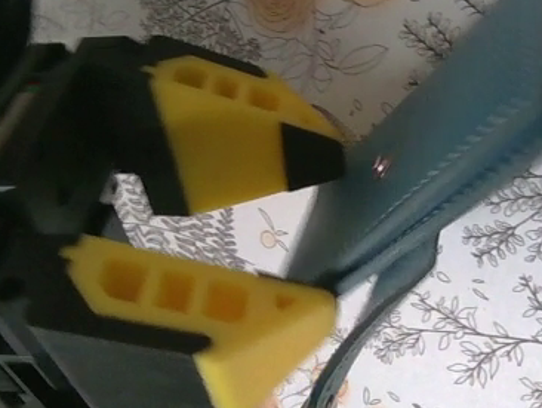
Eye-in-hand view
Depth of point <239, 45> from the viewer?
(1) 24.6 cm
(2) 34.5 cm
(1) 24.6 cm
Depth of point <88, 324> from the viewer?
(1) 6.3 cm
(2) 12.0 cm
(2) 12.0 cm
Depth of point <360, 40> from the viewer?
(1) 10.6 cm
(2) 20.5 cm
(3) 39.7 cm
(2) 20.5 cm
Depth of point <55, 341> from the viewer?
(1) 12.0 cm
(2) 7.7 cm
(1) 12.0 cm
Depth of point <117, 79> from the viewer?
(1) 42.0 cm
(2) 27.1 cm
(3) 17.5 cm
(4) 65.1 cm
(3) 17.5 cm
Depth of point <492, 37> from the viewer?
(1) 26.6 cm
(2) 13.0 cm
(2) 13.0 cm
